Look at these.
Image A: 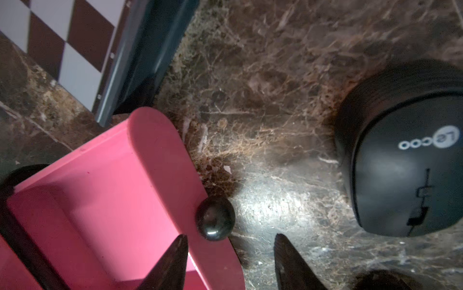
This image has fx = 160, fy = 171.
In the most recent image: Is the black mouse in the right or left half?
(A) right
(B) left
(A) right
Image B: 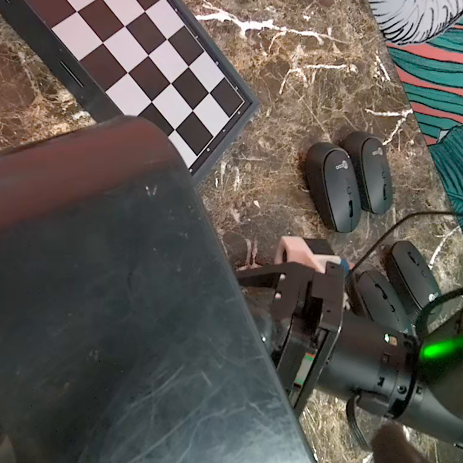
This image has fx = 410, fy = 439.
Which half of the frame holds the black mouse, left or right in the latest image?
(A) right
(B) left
(A) right
